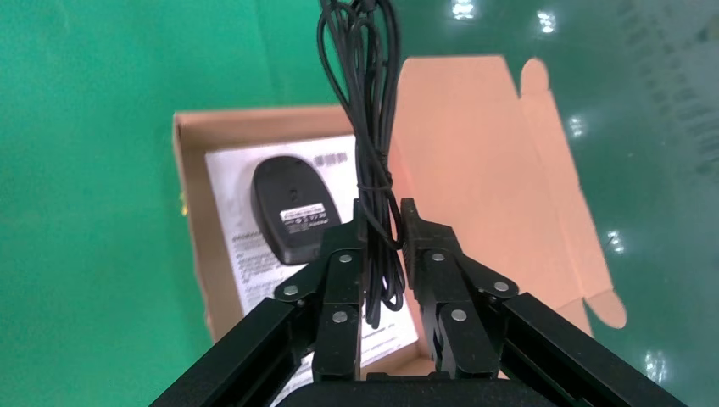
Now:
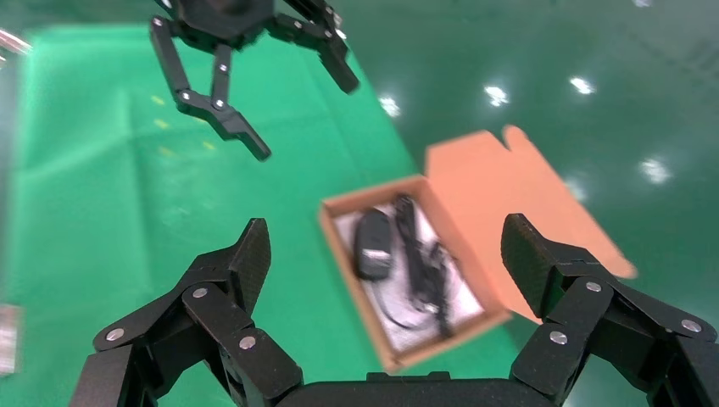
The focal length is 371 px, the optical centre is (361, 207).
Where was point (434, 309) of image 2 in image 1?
hidden
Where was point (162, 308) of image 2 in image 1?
on the gripper
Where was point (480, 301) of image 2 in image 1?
[416, 329]
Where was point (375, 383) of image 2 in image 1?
on the gripper
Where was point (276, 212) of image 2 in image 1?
[82, 118]
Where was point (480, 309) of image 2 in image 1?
[415, 339]
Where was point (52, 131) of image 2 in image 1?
out of view
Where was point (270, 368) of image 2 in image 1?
on the gripper
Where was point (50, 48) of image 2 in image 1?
out of view
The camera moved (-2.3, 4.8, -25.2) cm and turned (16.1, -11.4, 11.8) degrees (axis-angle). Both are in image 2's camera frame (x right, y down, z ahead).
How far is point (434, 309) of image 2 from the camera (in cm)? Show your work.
In image 1: hidden, so can't triangulate
Depth by eye ~ 52.7 cm
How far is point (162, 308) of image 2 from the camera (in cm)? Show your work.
In image 1: it moves with the camera, so can't triangulate
Depth by eye ~ 9.6 cm
